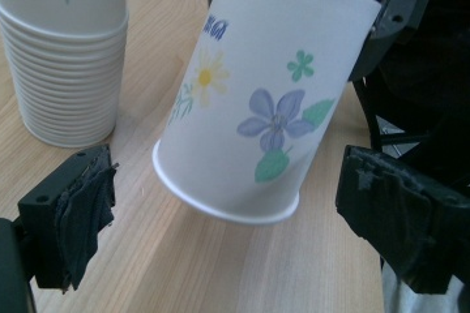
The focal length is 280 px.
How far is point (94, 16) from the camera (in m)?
0.146
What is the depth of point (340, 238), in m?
0.243
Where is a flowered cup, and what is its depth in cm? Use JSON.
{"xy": [277, 51], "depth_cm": 8.9}
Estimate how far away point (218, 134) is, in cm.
10.2
